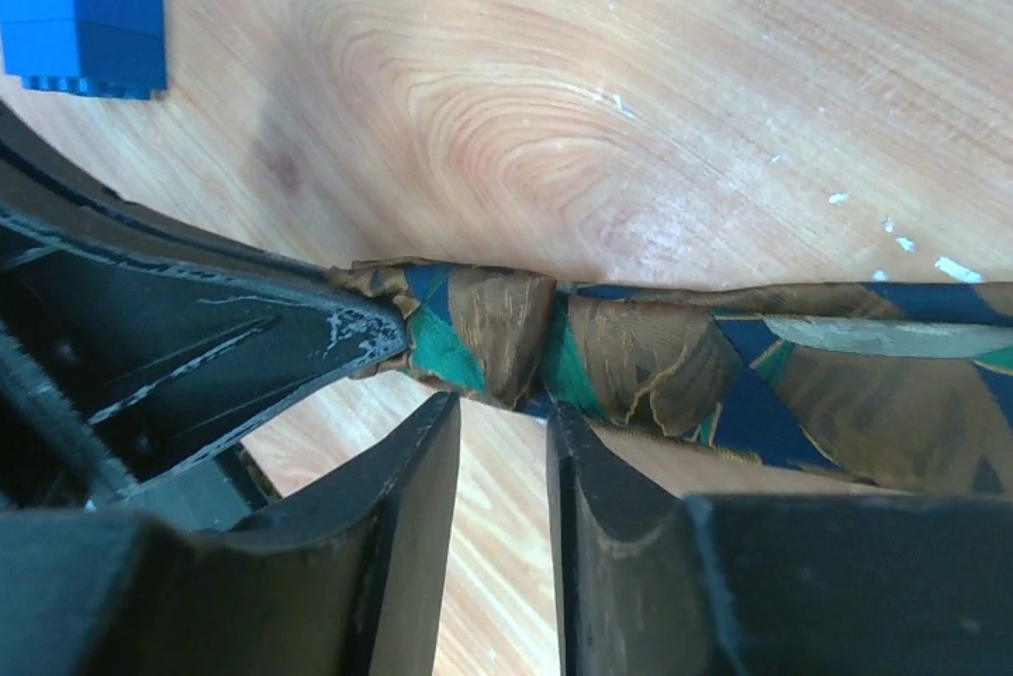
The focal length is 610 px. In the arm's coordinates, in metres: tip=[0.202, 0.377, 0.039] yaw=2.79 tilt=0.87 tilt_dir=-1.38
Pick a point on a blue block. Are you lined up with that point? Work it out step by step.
Blue block: pixel (76, 57)
Where the gripper would land if lowered straight down: (510, 403)
Offset right in the image ≈ -0.173 m
Offset up in the image ≈ 0.108 m
Image right, in the arm's axes = (cos(yaw), sin(yaw)) = (cos(2.79), sin(2.79)) = (-0.939, 0.344)
Image up, in the arm's axes = (-sin(yaw), cos(yaw)) = (-0.344, -0.939)
Move = offset right × image right + offset up × image up = -0.173 × (-0.939, 0.344) + 0.108 × (-0.344, -0.939) = (0.125, -0.161) m
Goal = tip + move = (0.202, 0.377) + (0.125, -0.161) = (0.327, 0.216) m
Distance to move = √(0.125² + (-0.161)²) = 0.204 m
Lined up (within 0.02 m)? 0.204 ≥ 0.02, so no
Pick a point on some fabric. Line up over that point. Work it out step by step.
Fabric: pixel (934, 387)
Where the gripper would land if lowered straight down: (510, 403)
Offset right in the image ≈ 0.090 m
Offset up in the image ≈ 0.014 m
Image right, in the arm's axes = (cos(yaw), sin(yaw)) = (cos(2.79), sin(2.79)) = (-0.939, 0.344)
Image up, in the arm's axes = (-sin(yaw), cos(yaw)) = (-0.344, -0.939)
Move = offset right × image right + offset up × image up = 0.090 × (-0.939, 0.344) + 0.014 × (-0.344, -0.939) = (-0.089, 0.018) m
Goal = tip + move = (0.202, 0.377) + (-0.089, 0.018) = (0.113, 0.395) m
Distance to move = √((-0.089)² + 0.018²) = 0.091 m
Lined up before the move (within 0.02 m)? 0.091 ≥ 0.02, so no
